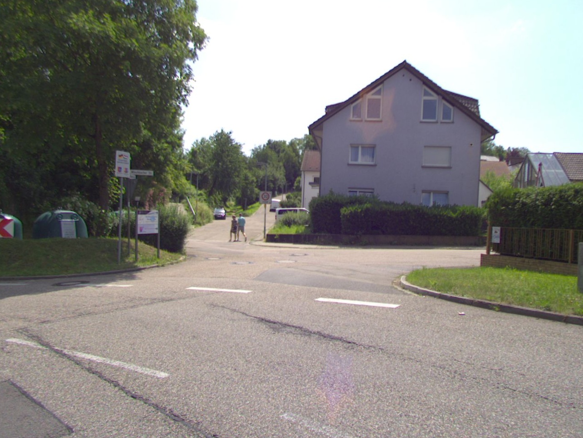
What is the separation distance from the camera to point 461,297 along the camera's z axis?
24.7ft

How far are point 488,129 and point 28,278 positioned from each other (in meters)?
26.2

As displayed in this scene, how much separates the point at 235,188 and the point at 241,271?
215 ft

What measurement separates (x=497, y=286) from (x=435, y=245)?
53.9 ft

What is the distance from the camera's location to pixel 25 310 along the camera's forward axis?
7.77 meters

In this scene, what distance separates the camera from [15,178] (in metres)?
20.1

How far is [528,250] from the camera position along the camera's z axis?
37.5 feet

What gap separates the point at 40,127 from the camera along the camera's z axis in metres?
14.8

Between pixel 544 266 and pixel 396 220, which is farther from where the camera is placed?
pixel 396 220

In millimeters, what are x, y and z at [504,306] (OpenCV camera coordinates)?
(3245, 1288, 6799)

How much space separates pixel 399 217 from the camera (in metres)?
24.3

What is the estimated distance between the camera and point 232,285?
33.5 feet

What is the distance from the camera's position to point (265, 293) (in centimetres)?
904

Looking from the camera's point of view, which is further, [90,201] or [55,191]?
[90,201]

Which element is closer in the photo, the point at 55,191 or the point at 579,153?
the point at 55,191

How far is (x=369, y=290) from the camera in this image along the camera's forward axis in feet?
30.4

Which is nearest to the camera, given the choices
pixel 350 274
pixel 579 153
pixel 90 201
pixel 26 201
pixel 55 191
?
pixel 350 274

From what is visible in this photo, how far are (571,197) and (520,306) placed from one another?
5.00m

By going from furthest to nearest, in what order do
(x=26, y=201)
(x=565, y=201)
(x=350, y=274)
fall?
(x=26, y=201) > (x=350, y=274) > (x=565, y=201)

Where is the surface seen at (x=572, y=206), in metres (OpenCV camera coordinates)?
(6.40, -0.26, 10.17)

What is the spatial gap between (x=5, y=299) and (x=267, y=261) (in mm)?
8562

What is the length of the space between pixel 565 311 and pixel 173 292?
698cm

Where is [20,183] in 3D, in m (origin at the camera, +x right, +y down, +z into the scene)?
(-11.82, -1.49, 20.08)
